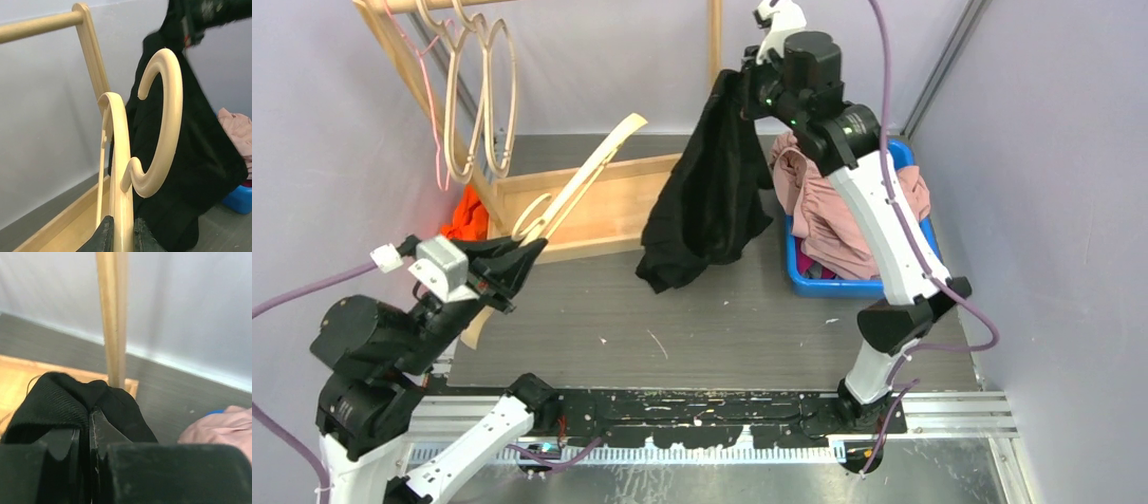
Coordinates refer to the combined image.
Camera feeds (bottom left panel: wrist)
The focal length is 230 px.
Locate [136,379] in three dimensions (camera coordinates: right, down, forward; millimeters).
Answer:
(26, 4, 650)

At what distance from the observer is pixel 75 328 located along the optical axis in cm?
71.7

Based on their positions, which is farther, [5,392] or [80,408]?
[5,392]

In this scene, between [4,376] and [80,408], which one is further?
[4,376]

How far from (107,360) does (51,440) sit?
0.711 ft

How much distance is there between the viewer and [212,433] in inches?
15.60

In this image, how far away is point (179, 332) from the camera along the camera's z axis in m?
0.580

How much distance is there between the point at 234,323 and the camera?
1.657 feet

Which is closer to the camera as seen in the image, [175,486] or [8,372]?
[175,486]

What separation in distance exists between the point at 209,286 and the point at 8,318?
65.8 centimetres

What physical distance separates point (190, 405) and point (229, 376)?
134 mm

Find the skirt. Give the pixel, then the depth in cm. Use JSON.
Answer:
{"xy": [58, 396], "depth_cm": 11.3}

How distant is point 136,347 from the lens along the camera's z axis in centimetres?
68.9

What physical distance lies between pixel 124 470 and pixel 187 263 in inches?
18.19

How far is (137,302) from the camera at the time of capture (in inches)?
21.29

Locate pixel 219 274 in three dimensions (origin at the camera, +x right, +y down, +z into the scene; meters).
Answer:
(0.160, -0.180, 0.426)

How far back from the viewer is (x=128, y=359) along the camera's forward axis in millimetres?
684

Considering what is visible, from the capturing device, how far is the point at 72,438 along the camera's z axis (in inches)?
3.33
